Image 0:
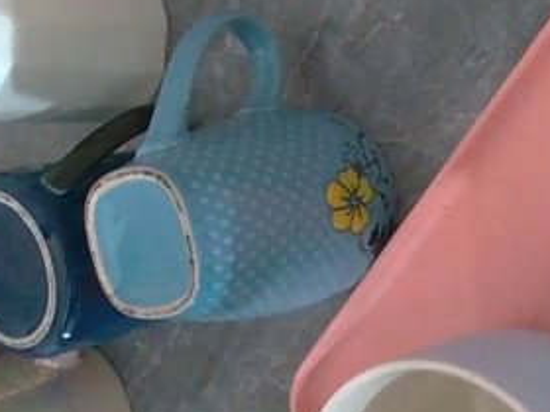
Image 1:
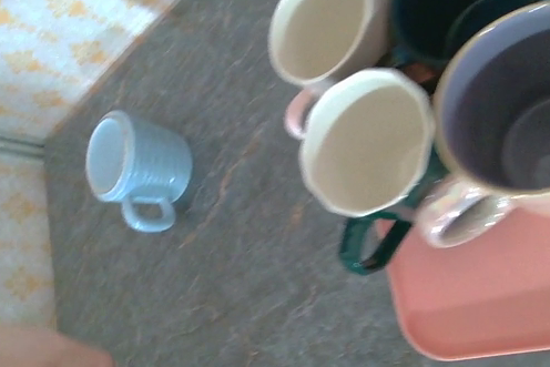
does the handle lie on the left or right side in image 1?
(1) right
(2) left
1
